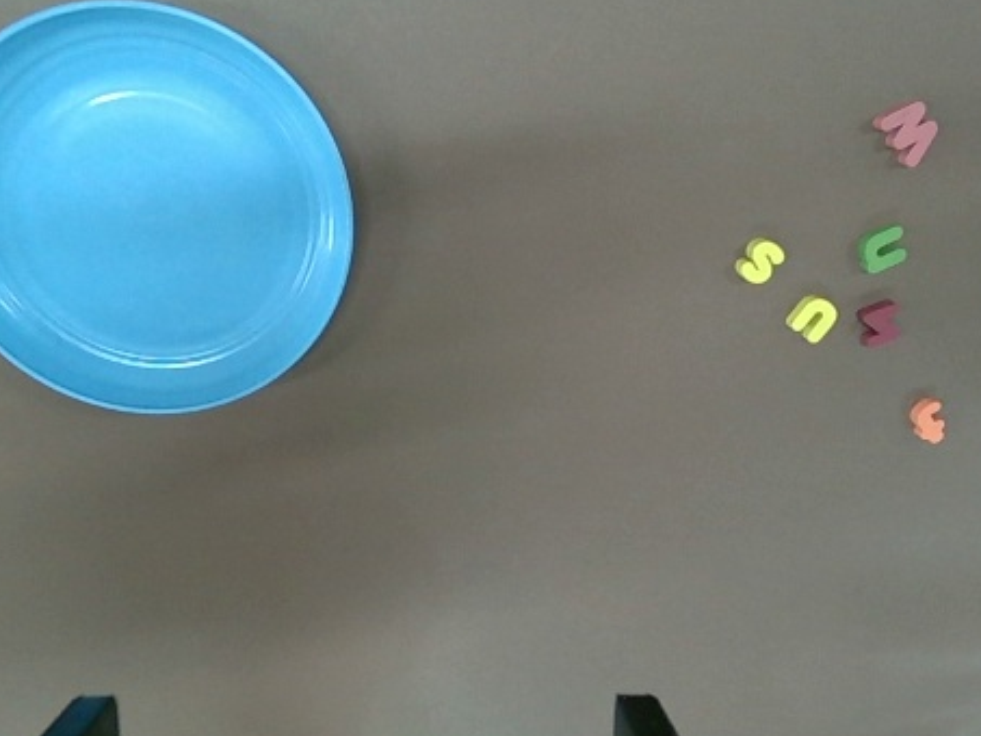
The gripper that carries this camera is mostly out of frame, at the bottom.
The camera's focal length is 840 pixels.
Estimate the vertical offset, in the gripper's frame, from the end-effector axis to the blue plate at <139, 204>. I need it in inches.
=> up: 5.3 in
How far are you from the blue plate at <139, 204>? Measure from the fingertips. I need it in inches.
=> approx. 12.5 in
